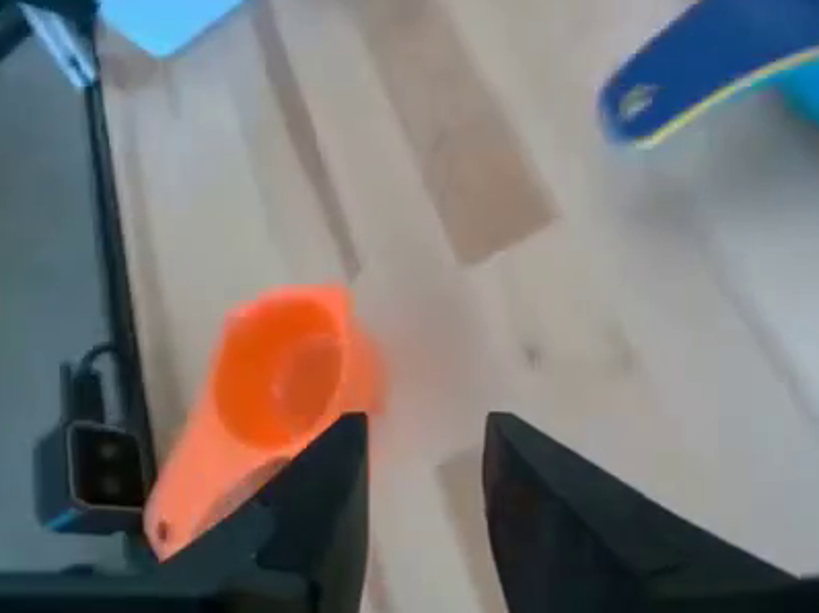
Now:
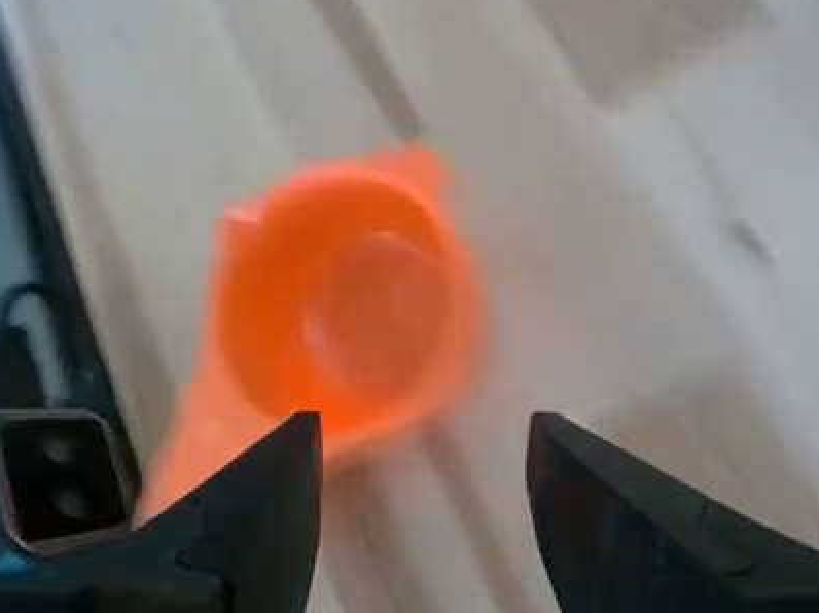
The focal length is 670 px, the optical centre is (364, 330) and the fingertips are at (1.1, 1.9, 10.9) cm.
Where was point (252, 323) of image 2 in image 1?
[236, 382]
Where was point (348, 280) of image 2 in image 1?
[299, 360]
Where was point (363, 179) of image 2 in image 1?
[308, 300]
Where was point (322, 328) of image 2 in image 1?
[283, 389]
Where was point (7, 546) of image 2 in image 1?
[65, 507]
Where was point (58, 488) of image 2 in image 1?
[104, 475]
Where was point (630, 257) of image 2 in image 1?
[468, 359]
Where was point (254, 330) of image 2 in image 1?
[237, 387]
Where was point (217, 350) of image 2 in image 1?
[211, 394]
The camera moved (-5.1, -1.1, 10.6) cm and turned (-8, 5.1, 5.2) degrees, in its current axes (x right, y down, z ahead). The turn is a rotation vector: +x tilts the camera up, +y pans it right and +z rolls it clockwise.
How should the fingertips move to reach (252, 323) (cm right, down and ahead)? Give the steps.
Match in image 1: (236, 382)
Lens distortion: small
With the camera's turn undone = (236, 382) rotated by (8, -5.1, -5.2) degrees = (174, 303)
Parallax in x = 174 − 252 = -78 px
Pixels from centre = 174 − 364 = -190 px
Depth = (focal length × move right − pixels from centre × move ahead) / parallax = (670 × (-5.1) − (-190) × 10.6) / (-78) = (-3417 − (-2014)) / (-78) = -1403 / (-78) = 18.0 cm
Right of the camera = (x − centre x) × depth / focal length = (252 − 364) × 18.0 / 670 = -3.0 cm
Down from the camera = (y − centre y) × depth / focal length = (323 − 330) × 18.0 / 670 = -0.2 cm
Offset = (right, down, depth) − fingertips = (-3.0, -0.2, 18.0) − (1.1, 1.9, 10.9) = (-4.1, -2.1, 7.1) cm
Between the fingers? no
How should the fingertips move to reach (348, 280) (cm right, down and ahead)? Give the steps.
Match in image 1: (299, 360)
Lens distortion: small
With the camera's turn undone = (299, 360) rotated by (8, -5.1, -5.2) degrees = (237, 275)
Parallax in x = 237 − 348 = -111 px
Pixels from centre = 237 − 364 = -127 px
Depth = (focal length × move right − pixels from centre × move ahead) / parallax = (670 × (-5.1) − (-127) × 10.6) / (-111) = (-3417 − (-1346.2)) / (-111) = -2070.8 / (-111) = 18.7 cm
Right of the camera = (x − centre x) × depth / focal length = (348 − 364) × 18.7 / 670 = -0.4 cm
Down from the camera = (y − centre y) × depth / focal length = (280 − 330) × 18.7 / 670 = -1.4 cm
Offset = (right, down, depth) − fingertips = (-0.4, -1.4, 18.7) − (1.1, 1.9, 10.9) = (-1.5, -3.3, 7.8) cm
Between the fingers? no
